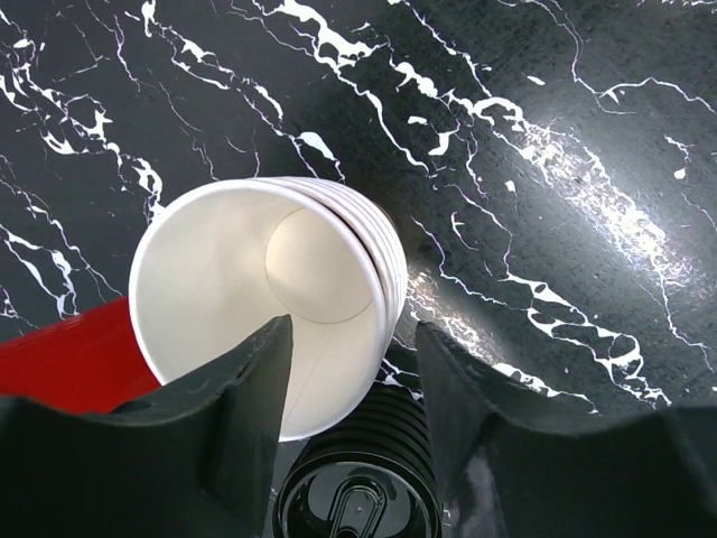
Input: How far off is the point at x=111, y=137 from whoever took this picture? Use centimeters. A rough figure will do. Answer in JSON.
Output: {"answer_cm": 30}
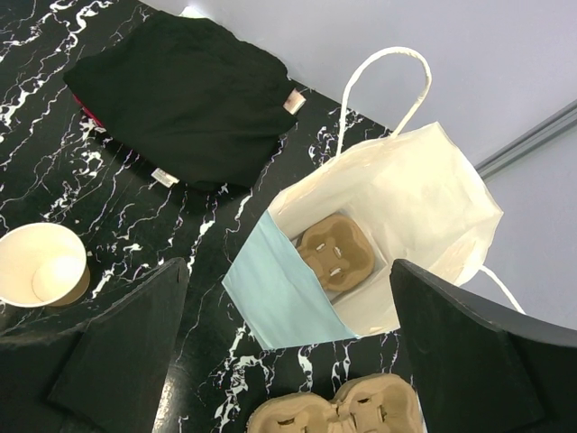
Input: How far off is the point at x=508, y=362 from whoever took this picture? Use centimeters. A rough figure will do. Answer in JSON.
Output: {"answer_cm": 7}
